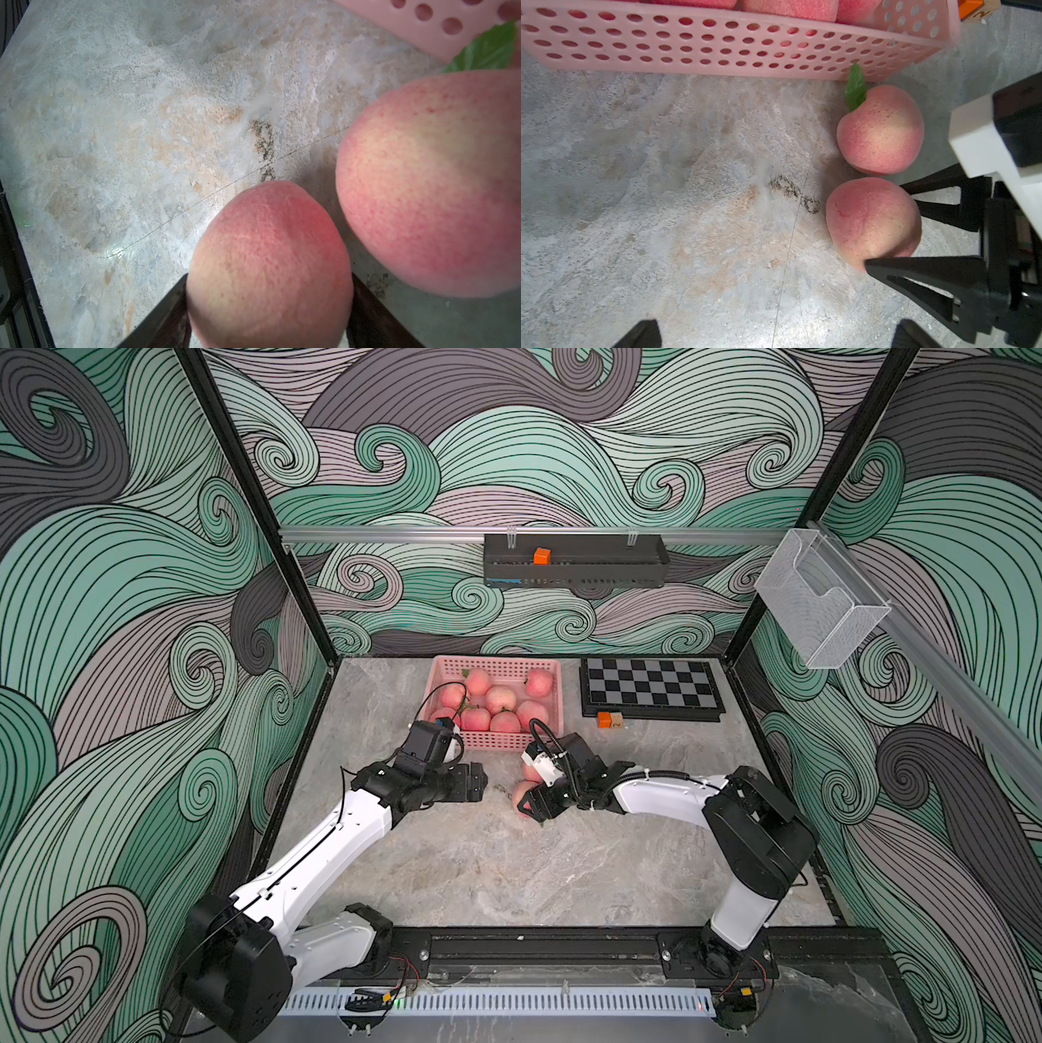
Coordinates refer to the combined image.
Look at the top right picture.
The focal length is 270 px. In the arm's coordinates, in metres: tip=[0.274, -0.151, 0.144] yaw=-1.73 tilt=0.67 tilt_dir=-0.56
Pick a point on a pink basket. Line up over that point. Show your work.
Pink basket: at (686, 42)
Going straight down, the gripper lands at: (726, 267)
Gap right in the picture: about -0.037 m
Gap up in the picture: about 0.149 m
Picture right, in the arm's axes = (cos(yaw), sin(yaw)) = (cos(-1.73), sin(-1.73)) = (-0.159, -0.987)
Picture up, in the arm's axes = (-sin(yaw), cos(yaw)) = (0.987, -0.159)
Move = gap right * picture right + gap up * picture up = -0.037 * (-0.159, -0.987) + 0.149 * (0.987, -0.159) = (0.153, 0.013) m
Target = tip + move = (0.274, -0.151) + (0.153, 0.013) = (0.427, -0.138) m
Length of the move = sqrt(0.153^2 + 0.013^2) = 0.154 m
Lined up to begin with (within 0.02 m)? 0.154 >= 0.02, so no
